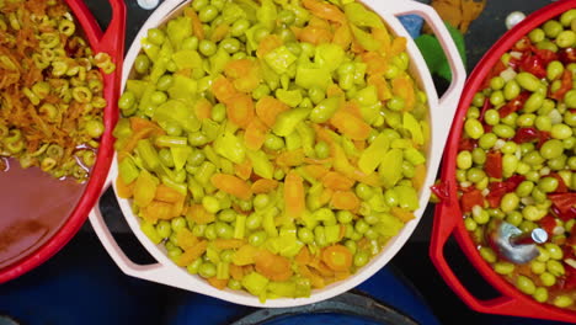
<question>Could you estimate how far the orange carrot slice @ (294, 195) is from the camera in meters?</question>
<answer>About 0.875m</answer>
<question>From this vantage point, how far off is the bowl handle @ (124, 260) in meters?</question>
<answer>About 0.940m</answer>
<question>Is the gap between the camera and the point at (565, 111) smaller than 0.7m?</question>
<answer>Nope</answer>
